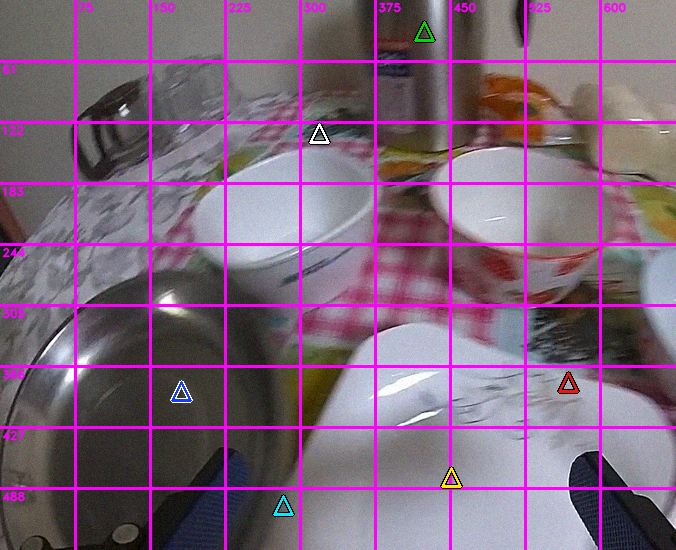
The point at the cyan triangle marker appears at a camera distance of 0.139 m.
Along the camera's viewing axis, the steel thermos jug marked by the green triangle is 0.285 m out.
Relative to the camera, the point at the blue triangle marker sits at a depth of 0.223 m.
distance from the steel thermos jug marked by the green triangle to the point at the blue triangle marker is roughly 0.333 m
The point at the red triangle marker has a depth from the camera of 0.157 m.
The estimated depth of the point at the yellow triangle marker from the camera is 0.155 m.
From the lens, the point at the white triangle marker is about 0.429 m away.
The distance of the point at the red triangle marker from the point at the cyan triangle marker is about 0.144 m.
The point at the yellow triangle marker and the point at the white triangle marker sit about 0.382 m from each other.
